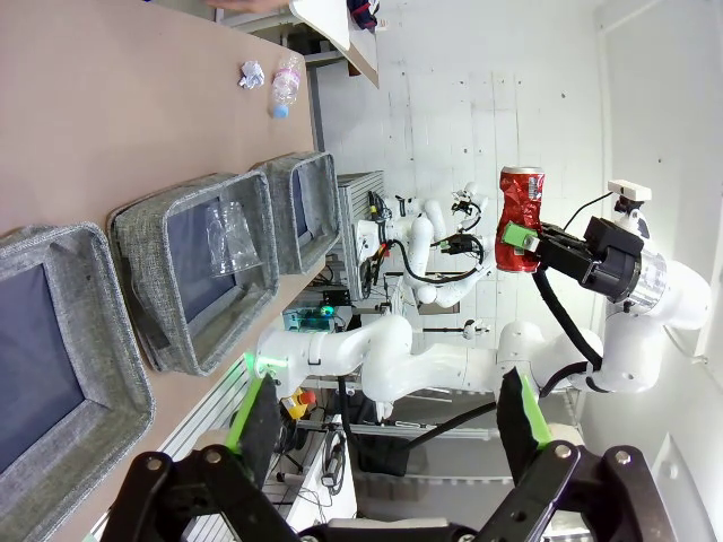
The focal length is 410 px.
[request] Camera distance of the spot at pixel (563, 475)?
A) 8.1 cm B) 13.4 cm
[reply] A)
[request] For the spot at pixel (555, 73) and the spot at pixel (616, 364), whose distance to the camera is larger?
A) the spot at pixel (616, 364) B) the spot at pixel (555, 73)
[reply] B)
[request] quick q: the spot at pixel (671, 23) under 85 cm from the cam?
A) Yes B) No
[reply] B)
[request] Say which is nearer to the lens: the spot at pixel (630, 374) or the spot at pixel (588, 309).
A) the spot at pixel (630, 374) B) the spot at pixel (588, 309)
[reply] A)
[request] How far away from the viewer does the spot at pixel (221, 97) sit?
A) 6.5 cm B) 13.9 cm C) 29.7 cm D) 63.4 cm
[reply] D)
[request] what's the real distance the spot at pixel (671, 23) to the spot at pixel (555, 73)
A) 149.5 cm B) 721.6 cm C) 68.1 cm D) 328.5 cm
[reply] A)
